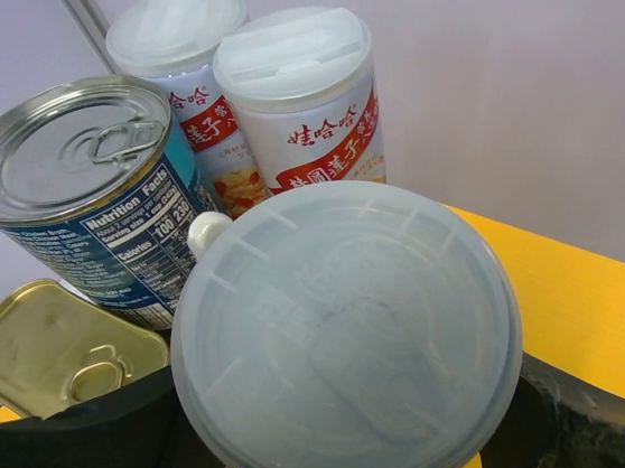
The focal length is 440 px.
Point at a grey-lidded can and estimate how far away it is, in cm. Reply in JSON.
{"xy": [103, 190], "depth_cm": 16.0}
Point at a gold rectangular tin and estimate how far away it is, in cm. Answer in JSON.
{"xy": [68, 353], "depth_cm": 19.5}
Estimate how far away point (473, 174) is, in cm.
51.2
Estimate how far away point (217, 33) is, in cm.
19.5
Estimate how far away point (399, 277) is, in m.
0.08
